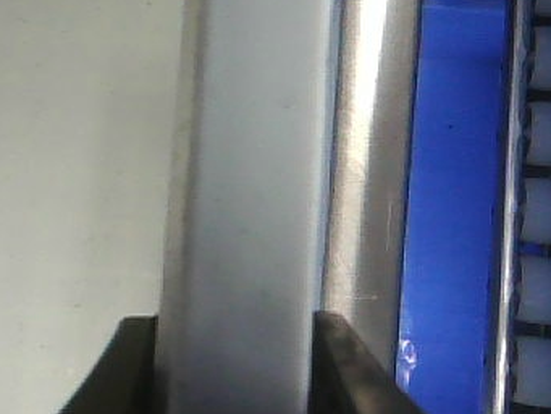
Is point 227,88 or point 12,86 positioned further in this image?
point 12,86

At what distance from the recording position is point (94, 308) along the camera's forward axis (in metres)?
0.311

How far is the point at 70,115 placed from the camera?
31.0 cm

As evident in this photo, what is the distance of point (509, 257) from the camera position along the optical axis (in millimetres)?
335

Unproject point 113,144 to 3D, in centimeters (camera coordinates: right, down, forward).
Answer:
(-6.4, -2.5, 31.3)

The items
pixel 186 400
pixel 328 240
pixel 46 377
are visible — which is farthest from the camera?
pixel 46 377

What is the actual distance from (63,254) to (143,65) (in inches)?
3.18

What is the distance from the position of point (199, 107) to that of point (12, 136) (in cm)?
23.3

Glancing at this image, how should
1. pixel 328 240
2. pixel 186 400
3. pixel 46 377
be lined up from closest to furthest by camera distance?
pixel 186 400
pixel 328 240
pixel 46 377

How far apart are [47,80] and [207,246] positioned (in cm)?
23.5

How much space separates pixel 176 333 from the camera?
0.312 ft

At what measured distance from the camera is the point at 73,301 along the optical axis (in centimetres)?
31.1

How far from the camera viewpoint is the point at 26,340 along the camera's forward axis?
31.0 centimetres

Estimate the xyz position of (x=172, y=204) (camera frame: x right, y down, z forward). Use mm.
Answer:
(-13, 0, 97)

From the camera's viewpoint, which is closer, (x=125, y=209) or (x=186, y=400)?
(x=186, y=400)

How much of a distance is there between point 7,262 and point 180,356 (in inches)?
9.21

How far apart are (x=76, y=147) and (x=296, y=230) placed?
0.231m

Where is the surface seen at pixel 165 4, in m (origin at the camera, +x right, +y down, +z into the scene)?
(-0.044, -0.081, 0.312)

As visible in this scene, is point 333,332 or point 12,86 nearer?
point 333,332

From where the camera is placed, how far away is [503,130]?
1.104 feet

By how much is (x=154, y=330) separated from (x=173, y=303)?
0.55 inches

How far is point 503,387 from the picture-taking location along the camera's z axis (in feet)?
1.110

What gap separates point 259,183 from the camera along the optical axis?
0.097 meters
